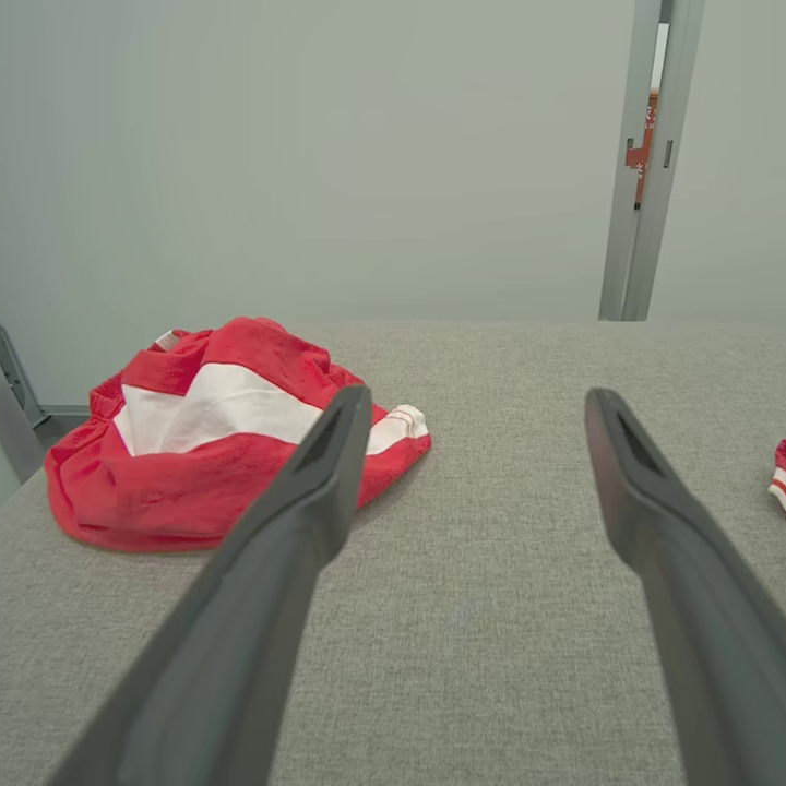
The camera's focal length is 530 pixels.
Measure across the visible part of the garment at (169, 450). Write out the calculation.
True size ≈ 14.7 cm
Edge pixels: (88, 542), (280, 326)
Size in pixels = √((280 − 88)² + (542 − 326)²) = 289 px
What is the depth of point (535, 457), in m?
0.312
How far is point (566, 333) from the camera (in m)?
0.467
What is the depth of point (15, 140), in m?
0.700
